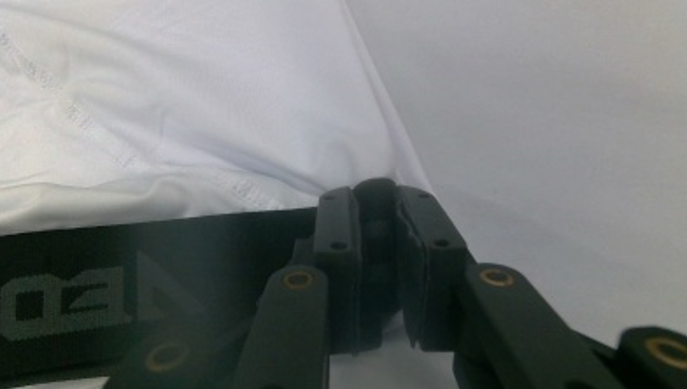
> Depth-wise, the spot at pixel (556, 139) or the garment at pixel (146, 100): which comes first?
the spot at pixel (556, 139)
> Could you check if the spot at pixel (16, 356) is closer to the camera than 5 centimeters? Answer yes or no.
no
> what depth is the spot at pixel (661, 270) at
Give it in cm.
~11.3 centimeters
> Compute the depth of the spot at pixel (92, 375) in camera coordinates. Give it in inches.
~3.9 inches
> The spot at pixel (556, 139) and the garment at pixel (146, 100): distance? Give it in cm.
~16.4 centimeters
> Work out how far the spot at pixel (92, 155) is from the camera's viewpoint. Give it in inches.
~6.2 inches
